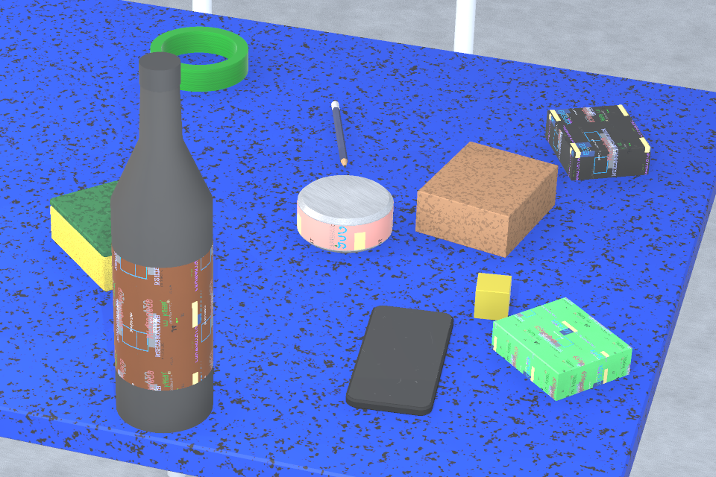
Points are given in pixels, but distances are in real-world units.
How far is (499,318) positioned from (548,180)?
0.187 m

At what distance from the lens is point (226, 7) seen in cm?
455.5

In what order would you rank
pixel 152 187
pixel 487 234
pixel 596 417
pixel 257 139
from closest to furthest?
1. pixel 152 187
2. pixel 596 417
3. pixel 487 234
4. pixel 257 139

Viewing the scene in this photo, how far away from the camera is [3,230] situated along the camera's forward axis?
1.998 m

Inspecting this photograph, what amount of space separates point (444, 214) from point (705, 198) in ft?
0.859

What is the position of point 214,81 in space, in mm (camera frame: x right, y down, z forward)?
(-142, -155, 2234)

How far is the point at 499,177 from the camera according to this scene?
2.021 meters

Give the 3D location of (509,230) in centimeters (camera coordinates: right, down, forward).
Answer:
(13.2, -0.7, 197.4)

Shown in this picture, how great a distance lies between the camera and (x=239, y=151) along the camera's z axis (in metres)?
2.135

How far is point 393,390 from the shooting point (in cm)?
179.1

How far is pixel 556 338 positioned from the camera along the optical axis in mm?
1828

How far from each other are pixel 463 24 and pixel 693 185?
1.183 meters

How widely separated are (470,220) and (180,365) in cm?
37.1

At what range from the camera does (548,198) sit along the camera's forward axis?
2.045 metres

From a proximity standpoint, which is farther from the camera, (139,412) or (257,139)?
(257,139)

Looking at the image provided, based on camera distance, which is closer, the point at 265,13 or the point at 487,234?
the point at 487,234

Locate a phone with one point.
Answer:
(400, 361)

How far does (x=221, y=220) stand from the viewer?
6.640 ft
